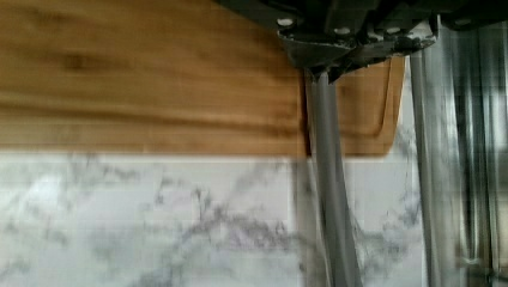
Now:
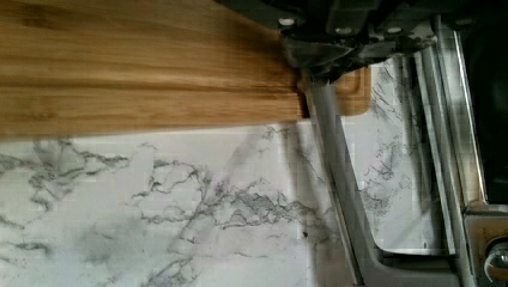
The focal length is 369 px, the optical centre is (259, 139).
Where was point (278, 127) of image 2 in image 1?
[289, 163]
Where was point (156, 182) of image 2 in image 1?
[161, 196]
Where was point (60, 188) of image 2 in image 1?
[81, 192]
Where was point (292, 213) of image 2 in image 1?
[290, 242]
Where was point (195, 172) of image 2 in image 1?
[198, 192]
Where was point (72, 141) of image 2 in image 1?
[97, 157]
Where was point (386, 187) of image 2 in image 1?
[406, 234]
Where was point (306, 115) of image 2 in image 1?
[309, 153]
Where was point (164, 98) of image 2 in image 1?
[172, 131]
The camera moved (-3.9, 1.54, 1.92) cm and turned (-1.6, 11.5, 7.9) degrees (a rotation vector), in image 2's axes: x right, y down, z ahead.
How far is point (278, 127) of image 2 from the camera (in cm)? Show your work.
Same point in image 1: (289, 163)
Lens distortion: small
With the camera's turn undone = (289, 163) rotated by (1.6, -11.5, -7.9) degrees = (217, 153)
Shift in x = 217 - 278 = -61 px
Pixels from centre = 217 - 259 = -42 px
Depth = (focal length · move right - pixels from centre · move ahead) / shift = (369 · (-3.9) - (-42) · 1.92) / (-61) = (-1439.1 - (-80.64)) / (-61) = -1358.46 / (-61) = 22.3 cm
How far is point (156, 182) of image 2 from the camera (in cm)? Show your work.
Same point in image 1: (161, 196)
Lens distortion: small
With the camera's turn undone = (161, 196) rotated by (1.6, -11.5, -7.9) degrees = (86, 209)
Shift in x = 86 - 156 = -70 px
Pixels from centre = 86 - 259 = -173 px
Depth = (focal length · move right - pixels from centre · move ahead) / shift = (369 · (-3.9) - (-173) · 1.92) / (-70) = (-1439.1 - (-332.16)) / (-70) = -1106.94 / (-70) = 15.8 cm
